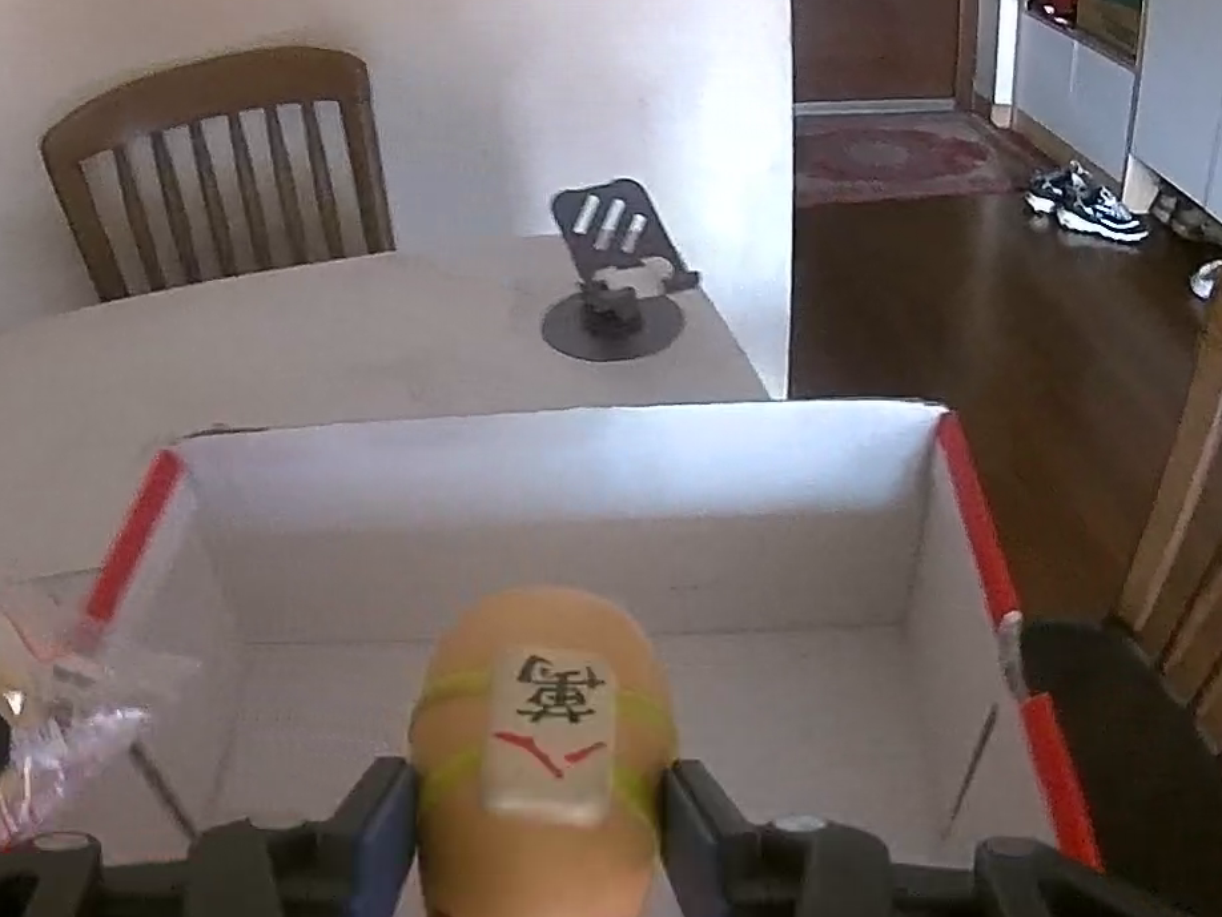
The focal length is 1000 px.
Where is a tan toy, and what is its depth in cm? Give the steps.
Pixel: (538, 730)
Opposite edges: (422, 796), (658, 796)
Size in pixels = 658 − 422 = 236 px
True size ≈ 3.2 cm
Depth = focal length × true size / size in pixels = 1000 × 3.2 / 236 = 13.6 cm
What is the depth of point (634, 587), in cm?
37.6
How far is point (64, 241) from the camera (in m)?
1.272
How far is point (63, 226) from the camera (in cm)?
125.4
